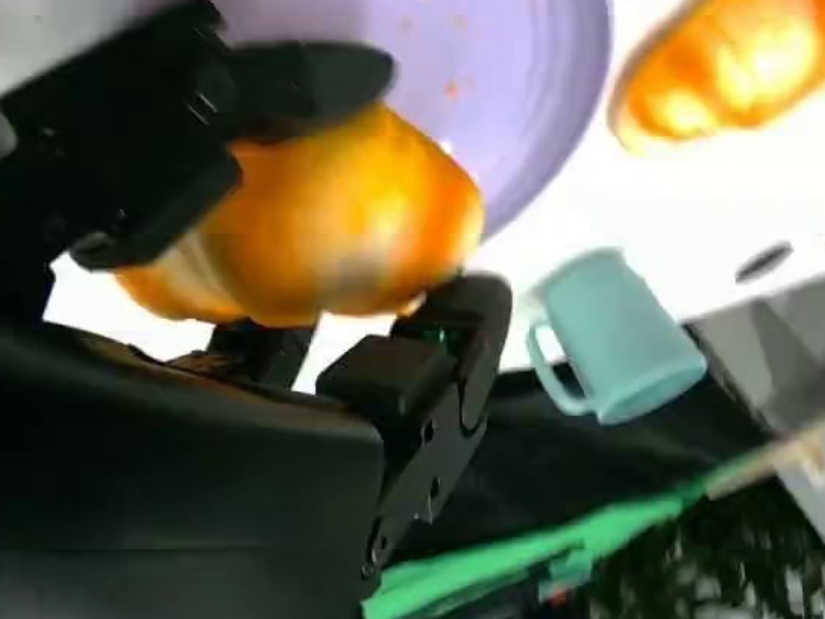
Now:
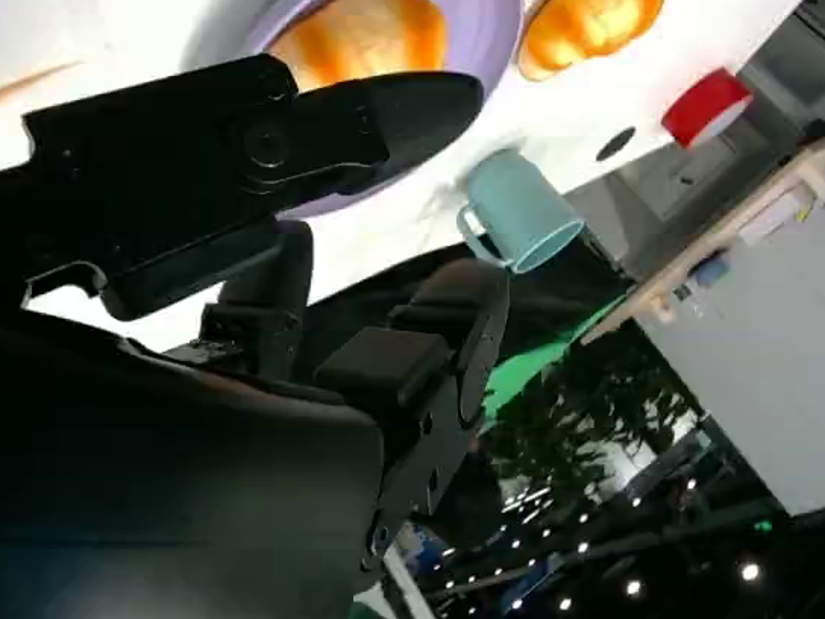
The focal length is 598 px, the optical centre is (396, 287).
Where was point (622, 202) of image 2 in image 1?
[769, 336]
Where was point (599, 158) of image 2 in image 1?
[739, 279]
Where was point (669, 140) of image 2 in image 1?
out of view
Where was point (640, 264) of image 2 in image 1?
[788, 413]
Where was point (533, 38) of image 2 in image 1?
[638, 92]
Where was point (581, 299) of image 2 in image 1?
[707, 446]
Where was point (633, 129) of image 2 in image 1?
[787, 247]
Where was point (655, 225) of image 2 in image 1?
[812, 369]
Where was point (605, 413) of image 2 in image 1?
[734, 581]
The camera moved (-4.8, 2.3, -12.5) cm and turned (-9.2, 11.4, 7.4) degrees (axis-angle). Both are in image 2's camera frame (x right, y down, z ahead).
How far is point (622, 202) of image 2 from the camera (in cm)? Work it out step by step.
Match in image 1: (769, 336)
Lens distortion: small
Without the rotation = (769, 336) rotated by (9.2, -11.4, -7.4) degrees = (619, 203)
Shift in x = 619 - 622 = -3 px, too small to triangulate
Depth by eye: about 210.2 cm
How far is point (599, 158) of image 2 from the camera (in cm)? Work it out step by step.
Match in image 1: (739, 279)
Lens distortion: small
Without the rotation = (739, 279) rotated by (9.2, -11.4, -7.4) degrees = (591, 153)
Shift in x = 591 - 599 = -8 px, too small to triangulate
Depth by eye: about 72.3 cm
